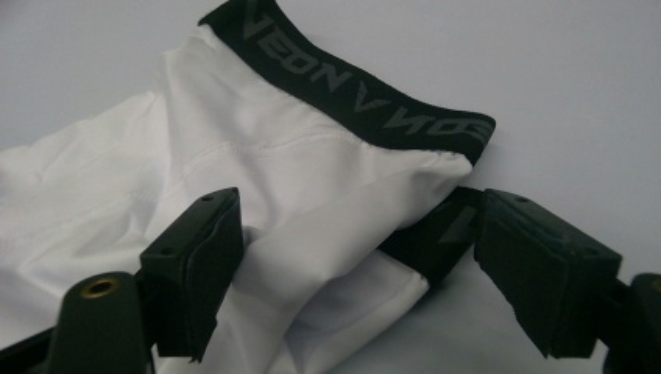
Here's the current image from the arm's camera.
| sensor-to-point (298, 195) distance | 11.3 centimetres |
| point (21, 75) vs point (172, 282) farther | point (21, 75) |
| Distance (point (21, 75), point (557, 69)) | 31.5 centimetres |
| point (348, 72) camera depth | 16.2 centimetres |
| farther from viewpoint point (100, 289) vs point (557, 69) | point (557, 69) |
| point (615, 49) z-depth | 17.1 centimetres |
